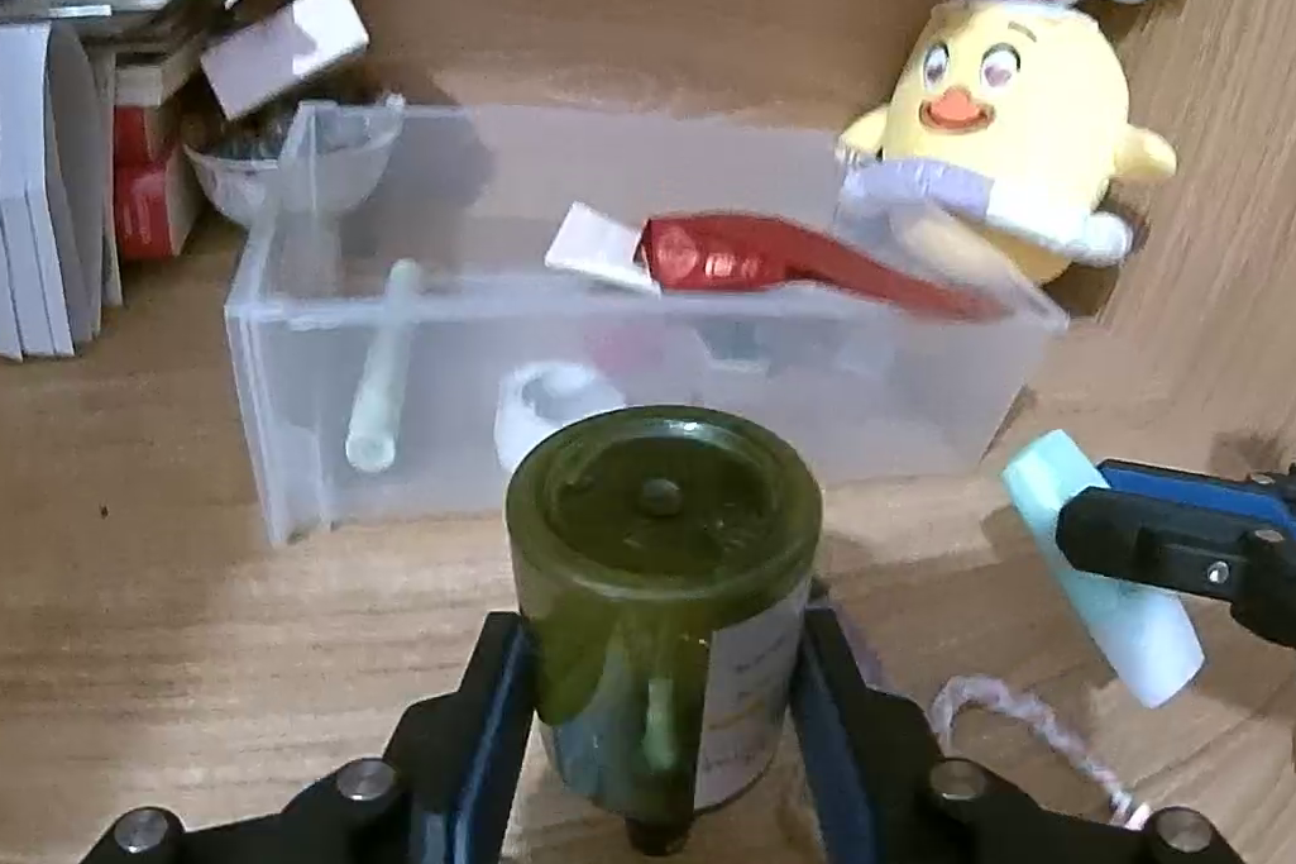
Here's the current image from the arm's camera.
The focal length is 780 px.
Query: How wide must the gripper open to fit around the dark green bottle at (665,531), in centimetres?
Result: 3.5 cm
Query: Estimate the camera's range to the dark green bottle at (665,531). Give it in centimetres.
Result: 9.4 cm
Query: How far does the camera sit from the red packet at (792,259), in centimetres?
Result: 25.8 cm
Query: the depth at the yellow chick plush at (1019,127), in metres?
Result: 0.351 m
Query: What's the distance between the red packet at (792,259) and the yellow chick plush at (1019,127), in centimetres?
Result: 19.7 cm
